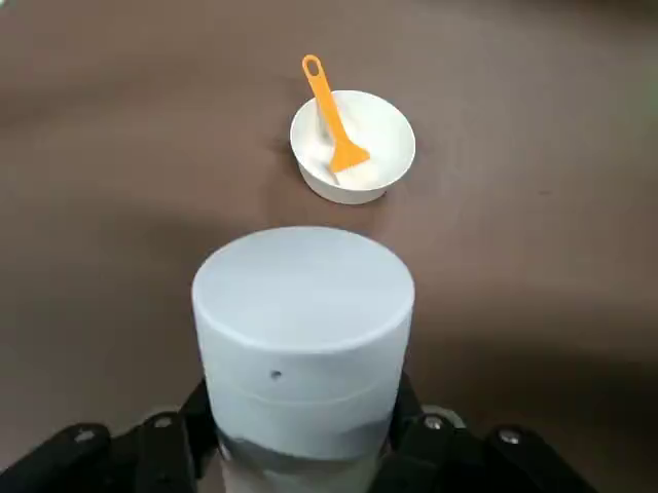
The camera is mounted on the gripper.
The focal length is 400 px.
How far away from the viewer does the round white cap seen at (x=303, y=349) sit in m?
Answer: ~0.08 m
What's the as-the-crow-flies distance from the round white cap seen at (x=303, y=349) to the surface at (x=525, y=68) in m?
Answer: ~0.57 m
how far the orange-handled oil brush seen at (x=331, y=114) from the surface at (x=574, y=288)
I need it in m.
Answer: ~0.29 m
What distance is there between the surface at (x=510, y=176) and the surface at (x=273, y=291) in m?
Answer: ~0.41 m
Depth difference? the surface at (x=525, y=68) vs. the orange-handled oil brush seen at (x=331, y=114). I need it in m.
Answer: ~0.13 m
